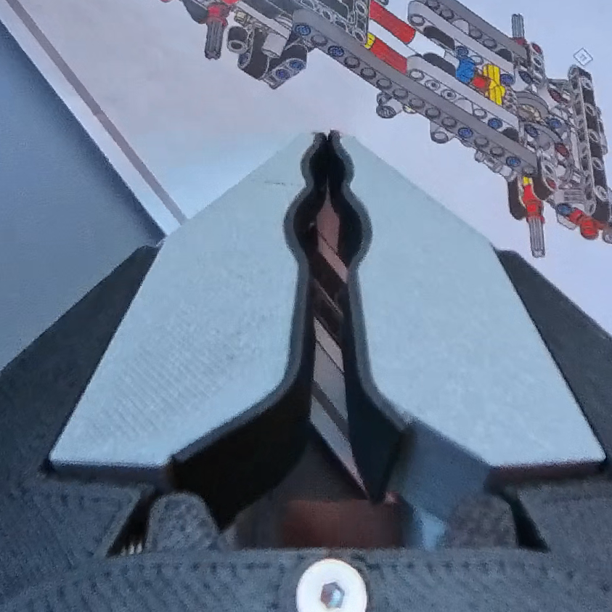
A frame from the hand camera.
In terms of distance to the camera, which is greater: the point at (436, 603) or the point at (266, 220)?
The point at (266, 220)
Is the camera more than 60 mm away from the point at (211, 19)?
Yes
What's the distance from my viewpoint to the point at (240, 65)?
146 mm
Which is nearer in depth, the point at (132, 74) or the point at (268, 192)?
The point at (268, 192)
